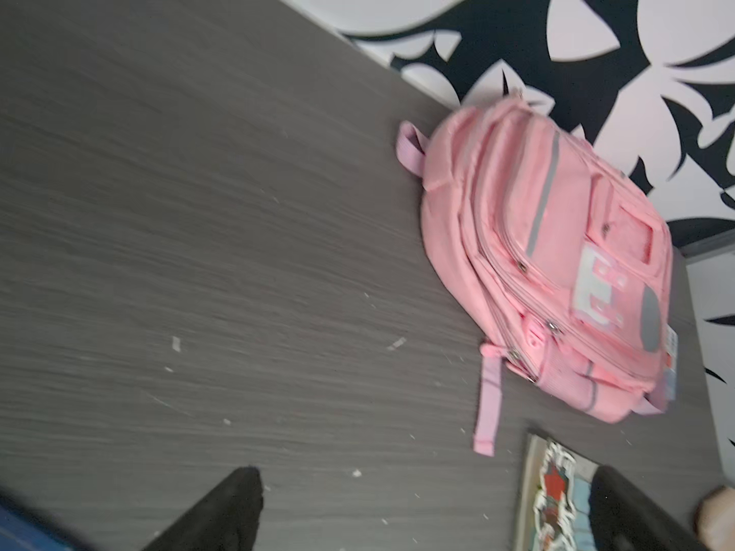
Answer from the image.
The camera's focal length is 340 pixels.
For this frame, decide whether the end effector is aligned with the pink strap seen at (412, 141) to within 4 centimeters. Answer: no
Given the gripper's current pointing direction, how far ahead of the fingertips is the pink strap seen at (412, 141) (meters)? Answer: 0.399 meters
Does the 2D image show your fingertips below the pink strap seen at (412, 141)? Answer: yes
